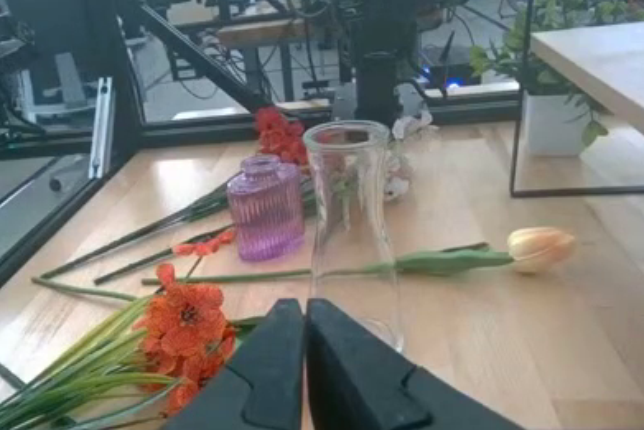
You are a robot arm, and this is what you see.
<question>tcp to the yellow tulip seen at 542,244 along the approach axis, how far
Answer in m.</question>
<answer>0.25 meters</answer>
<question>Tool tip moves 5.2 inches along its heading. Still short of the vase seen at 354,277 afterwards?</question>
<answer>yes</answer>
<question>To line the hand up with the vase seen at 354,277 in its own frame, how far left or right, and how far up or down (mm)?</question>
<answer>right by 45 millimeters, down by 74 millimeters</answer>
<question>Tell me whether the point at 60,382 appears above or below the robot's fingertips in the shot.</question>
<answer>below</answer>
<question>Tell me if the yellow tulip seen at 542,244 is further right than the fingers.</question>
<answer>yes</answer>
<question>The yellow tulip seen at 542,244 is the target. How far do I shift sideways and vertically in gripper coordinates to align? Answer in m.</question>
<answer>right by 0.19 meters, down by 0.08 meters</answer>
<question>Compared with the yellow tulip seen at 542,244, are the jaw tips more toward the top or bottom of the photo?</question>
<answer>bottom</answer>
